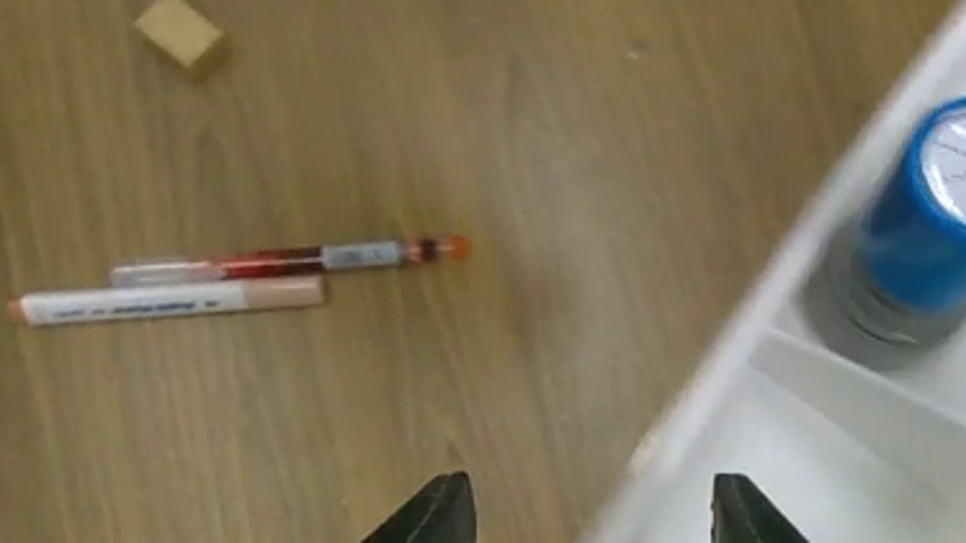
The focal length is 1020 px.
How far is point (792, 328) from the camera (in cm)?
20.2
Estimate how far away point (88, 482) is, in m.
0.40
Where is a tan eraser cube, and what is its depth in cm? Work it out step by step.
Pixel: (173, 27)
Edge pixels: (150, 8), (218, 63)
Size in pixels = sqrt((218 - 150)^2 + (63 - 8)^2) = 87 px
Real size ≈ 3.6 cm
Depth = focal length * real size / size in pixels = 1020 * 3.6 / 87 = 42.2 cm
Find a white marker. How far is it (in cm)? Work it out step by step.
Pixel: (238, 294)
Edge pixels: (8, 311), (322, 290)
Size in pixels = sqrt((322 - 8)^2 + (311 - 290)^2) = 315 px
Real size ≈ 12.4 cm
Depth = focal length * real size / size in pixels = 1020 * 12.4 / 315 = 40.2 cm
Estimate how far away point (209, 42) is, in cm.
43.3
